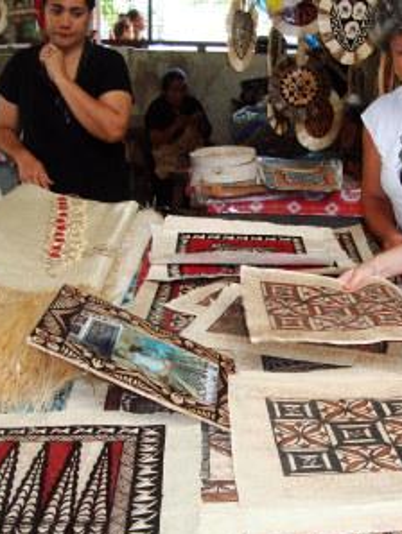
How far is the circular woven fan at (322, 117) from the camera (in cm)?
312.5
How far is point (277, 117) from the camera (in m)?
3.208
